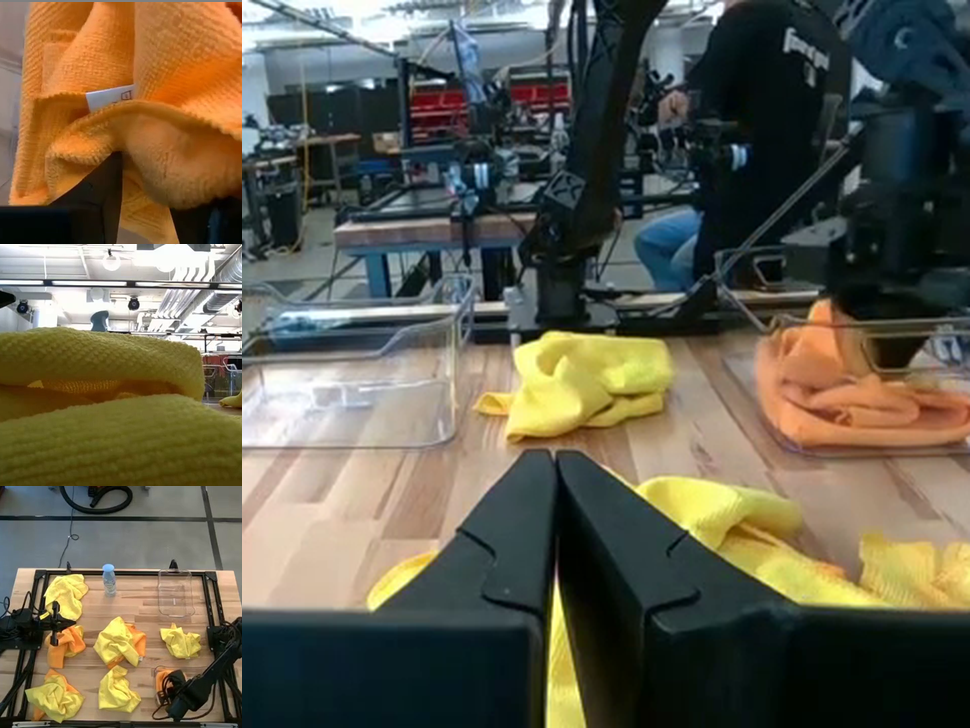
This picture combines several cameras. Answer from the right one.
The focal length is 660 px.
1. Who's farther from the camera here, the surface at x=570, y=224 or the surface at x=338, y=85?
The surface at x=338, y=85.
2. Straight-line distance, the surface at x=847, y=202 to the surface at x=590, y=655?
About 484 millimeters.
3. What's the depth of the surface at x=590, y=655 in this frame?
About 80 millimeters.
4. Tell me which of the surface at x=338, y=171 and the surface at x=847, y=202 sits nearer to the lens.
The surface at x=847, y=202.
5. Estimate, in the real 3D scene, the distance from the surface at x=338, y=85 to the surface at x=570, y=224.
About 4272 millimeters.
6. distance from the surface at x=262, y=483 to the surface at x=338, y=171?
About 4447 millimeters.
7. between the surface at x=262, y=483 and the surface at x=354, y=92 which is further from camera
The surface at x=354, y=92.
